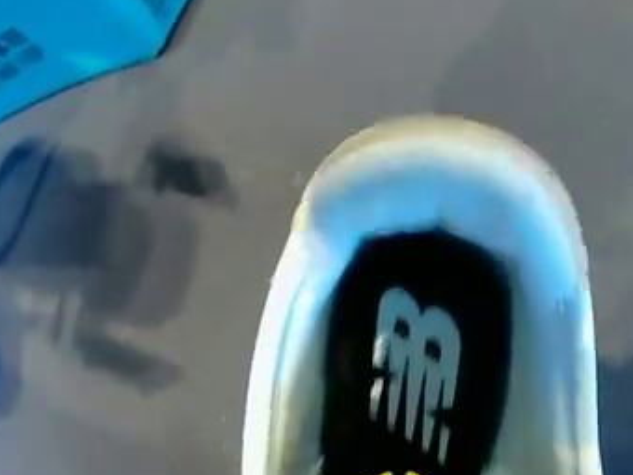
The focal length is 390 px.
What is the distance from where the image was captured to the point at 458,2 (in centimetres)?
19.3

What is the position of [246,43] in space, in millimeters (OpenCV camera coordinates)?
(-47, -119, 218)

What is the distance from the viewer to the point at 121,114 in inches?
9.16

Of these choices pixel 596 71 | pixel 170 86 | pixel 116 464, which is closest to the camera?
pixel 596 71

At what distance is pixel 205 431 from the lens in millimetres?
174

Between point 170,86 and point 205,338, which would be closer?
point 205,338

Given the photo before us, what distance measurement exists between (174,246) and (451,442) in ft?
0.527

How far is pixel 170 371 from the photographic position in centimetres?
18.5

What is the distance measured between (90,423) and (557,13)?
373 millimetres

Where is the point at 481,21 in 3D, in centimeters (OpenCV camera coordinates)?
(8.2, -12.9, 18.7)

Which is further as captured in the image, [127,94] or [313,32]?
[127,94]

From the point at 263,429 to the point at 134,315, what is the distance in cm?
14.3

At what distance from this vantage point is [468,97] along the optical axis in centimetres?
17.7

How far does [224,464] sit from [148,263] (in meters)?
0.111

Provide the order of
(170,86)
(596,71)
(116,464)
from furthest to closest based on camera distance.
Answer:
(170,86) → (116,464) → (596,71)

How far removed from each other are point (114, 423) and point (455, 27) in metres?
0.292

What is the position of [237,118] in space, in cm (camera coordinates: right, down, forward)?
(-4.4, -6.6, 20.5)

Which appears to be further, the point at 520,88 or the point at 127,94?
the point at 127,94

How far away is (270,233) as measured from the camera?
0.605 feet

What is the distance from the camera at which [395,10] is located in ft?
0.656

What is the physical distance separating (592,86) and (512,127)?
6.0 cm

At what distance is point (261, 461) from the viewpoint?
82 millimetres

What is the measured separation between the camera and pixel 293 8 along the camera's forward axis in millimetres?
217
